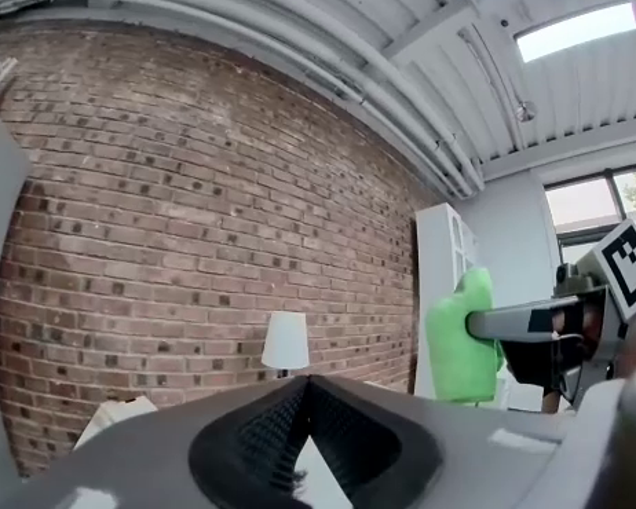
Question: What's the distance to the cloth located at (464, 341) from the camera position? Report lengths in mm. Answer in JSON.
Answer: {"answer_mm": 166}

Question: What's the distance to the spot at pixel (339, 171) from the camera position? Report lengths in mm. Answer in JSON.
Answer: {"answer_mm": 1228}

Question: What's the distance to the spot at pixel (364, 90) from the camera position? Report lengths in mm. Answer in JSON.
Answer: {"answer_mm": 1303}

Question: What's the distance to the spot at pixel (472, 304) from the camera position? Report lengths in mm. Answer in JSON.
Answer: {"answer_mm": 175}

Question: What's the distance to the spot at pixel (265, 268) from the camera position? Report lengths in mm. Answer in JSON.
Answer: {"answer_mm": 826}

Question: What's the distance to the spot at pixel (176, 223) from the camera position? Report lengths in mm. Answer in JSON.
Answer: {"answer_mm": 649}

